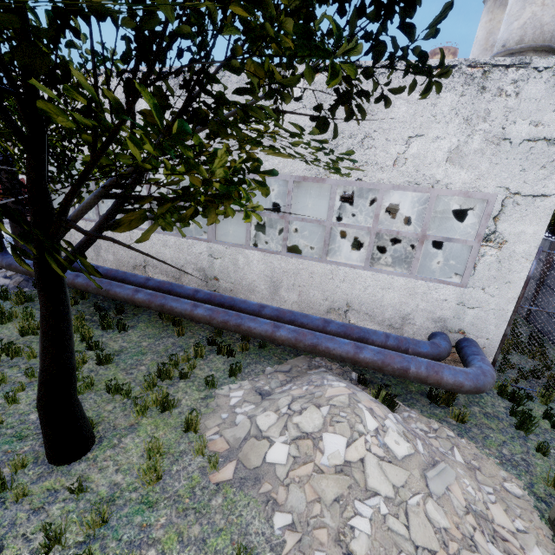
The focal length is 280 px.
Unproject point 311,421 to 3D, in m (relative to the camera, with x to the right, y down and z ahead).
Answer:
(0.64, 2.68, 5.16)

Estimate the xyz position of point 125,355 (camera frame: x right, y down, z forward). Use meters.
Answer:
(-4.26, 2.20, 7.76)

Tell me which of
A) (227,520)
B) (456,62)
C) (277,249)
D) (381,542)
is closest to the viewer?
(381,542)

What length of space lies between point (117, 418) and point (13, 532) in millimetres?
2047

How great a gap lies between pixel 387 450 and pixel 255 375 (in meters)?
3.66

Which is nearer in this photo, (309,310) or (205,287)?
(309,310)

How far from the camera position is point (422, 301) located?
26.5 ft

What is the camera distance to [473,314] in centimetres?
772

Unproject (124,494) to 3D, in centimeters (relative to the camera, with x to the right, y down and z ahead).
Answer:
(-247, 351, 448)

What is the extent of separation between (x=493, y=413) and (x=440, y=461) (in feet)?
9.72

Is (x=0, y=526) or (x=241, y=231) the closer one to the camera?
(x=0, y=526)

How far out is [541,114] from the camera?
6.14m

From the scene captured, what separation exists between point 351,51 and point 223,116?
4.23 ft

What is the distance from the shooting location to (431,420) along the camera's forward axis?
6559 mm

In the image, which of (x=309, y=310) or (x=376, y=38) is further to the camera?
(x=309, y=310)

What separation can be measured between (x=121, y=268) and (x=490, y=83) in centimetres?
1313

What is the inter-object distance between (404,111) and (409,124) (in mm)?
340

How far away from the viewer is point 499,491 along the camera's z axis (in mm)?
5094

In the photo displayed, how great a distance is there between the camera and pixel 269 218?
14453 mm

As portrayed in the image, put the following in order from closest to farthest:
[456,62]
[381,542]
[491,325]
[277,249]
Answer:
[381,542], [456,62], [491,325], [277,249]

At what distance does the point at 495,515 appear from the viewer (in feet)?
15.3

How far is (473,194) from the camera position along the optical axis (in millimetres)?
6988

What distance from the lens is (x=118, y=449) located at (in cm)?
519
